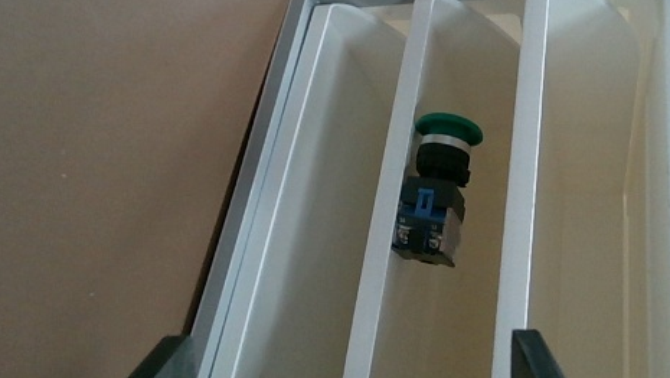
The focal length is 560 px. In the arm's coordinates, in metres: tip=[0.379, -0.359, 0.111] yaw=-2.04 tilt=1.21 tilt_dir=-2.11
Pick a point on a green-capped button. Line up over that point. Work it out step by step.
Green-capped button: pixel (437, 189)
Going straight down, the gripper lands at: (60, 290)
Offset right in the image ≈ 0.128 m
Offset up in the image ≈ 0.015 m
Image right, in the arm's axes = (cos(yaw), sin(yaw)) = (cos(-2.04), sin(-2.04)) = (-0.452, -0.892)
Image up, in the arm's axes = (-sin(yaw), cos(yaw)) = (0.892, -0.452)
Move = offset right × image right + offset up × image up = 0.128 × (-0.452, -0.892) + 0.015 × (0.892, -0.452) = (-0.044, -0.121) m
Target = tip + move = (0.379, -0.359) + (-0.044, -0.121) = (0.335, -0.480) m
Distance to move = √((-0.044)² + (-0.121)²) = 0.129 m
Lined up before the move (within 0.02 m)? 0.129 ≥ 0.02, so no
